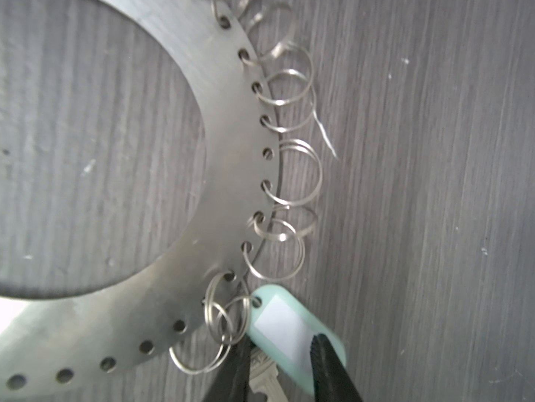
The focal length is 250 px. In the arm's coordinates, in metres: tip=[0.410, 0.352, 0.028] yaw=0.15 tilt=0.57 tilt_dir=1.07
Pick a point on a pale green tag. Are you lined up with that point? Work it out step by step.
Pale green tag: pixel (281, 326)
Spot straight below the gripper: (274, 337)
Error right in the picture: about 0.004 m
Error up in the picture: about 0.004 m
Picture right, in the arm's axes = (cos(yaw), sin(yaw)) = (cos(0.15), sin(0.15)) = (0.989, 0.149)
Picture up, in the arm's axes = (-sin(yaw), cos(yaw)) = (-0.149, 0.989)
Move = error right * picture right + error up * picture up = 0.004 * (0.989, 0.149) + 0.004 * (-0.149, 0.989) = (0.003, 0.005) m
New position = tip + move = (0.410, 0.352) + (0.003, 0.005) = (0.413, 0.357) m
Length of the move = sqrt(0.003^2 + 0.005^2) = 0.006 m
Lined up (within 0.02 m)? 0.006 < 0.02, so yes
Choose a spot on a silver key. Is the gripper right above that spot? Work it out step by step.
Silver key: pixel (270, 383)
Spot straight below the gripper: (274, 337)
Error right in the picture: about 0.001 m
Error up in the picture: about -0.021 m
Picture right, in the arm's axes = (cos(yaw), sin(yaw)) = (cos(0.15), sin(0.15)) = (0.989, 0.149)
Picture up, in the arm's axes = (-sin(yaw), cos(yaw)) = (-0.149, 0.989)
Move = error right * picture right + error up * picture up = 0.001 * (0.989, 0.149) + (-0.021) * (-0.149, 0.989) = (0.004, -0.021) m
New position = tip + move = (0.410, 0.352) + (0.004, -0.021) = (0.414, 0.331) m
Length of the move = sqrt(0.004^2 + (-0.021)^2) = 0.021 m
Lined up (within 0.02 m)? 0.021 >= 0.02, so no
